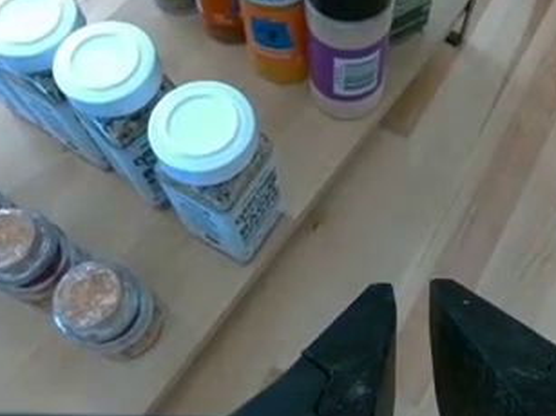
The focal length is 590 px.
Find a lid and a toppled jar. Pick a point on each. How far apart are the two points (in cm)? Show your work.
Lid: pixel (200, 129), depth ~ 24.5 cm
Toppled jar: pixel (107, 312), depth ~ 26.3 cm
Gap in the image plane ~ 9.2 cm
Depth gap = 26.3 - 24.5 = 1.8 cm
Total distance = sqrt(gap in the image plane**2 + depth gap**2) = sqrt(9.2**2 + 1.8**2) = 9.4 cm
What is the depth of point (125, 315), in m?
0.272
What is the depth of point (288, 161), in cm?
36.2
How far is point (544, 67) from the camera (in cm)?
45.1
